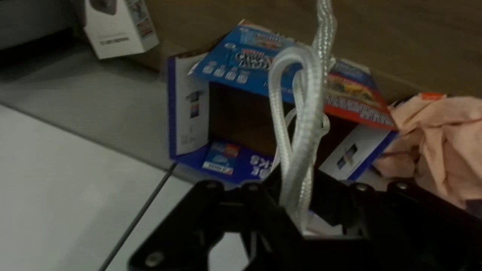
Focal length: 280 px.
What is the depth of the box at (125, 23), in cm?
53.5
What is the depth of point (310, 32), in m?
0.49
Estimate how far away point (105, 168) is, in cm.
41.9
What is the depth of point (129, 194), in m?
0.40
